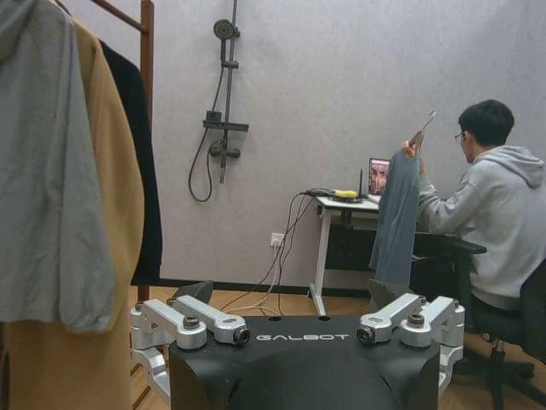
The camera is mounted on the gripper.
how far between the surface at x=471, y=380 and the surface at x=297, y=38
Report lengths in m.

about 2.107 meters

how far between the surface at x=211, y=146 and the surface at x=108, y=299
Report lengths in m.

about 1.522 meters

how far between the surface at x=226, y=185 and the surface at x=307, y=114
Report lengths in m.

about 0.703 meters

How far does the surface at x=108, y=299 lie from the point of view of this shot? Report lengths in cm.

about 71.3 centimeters

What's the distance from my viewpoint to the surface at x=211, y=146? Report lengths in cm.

about 211.6 centimeters

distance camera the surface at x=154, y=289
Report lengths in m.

about 2.229 meters

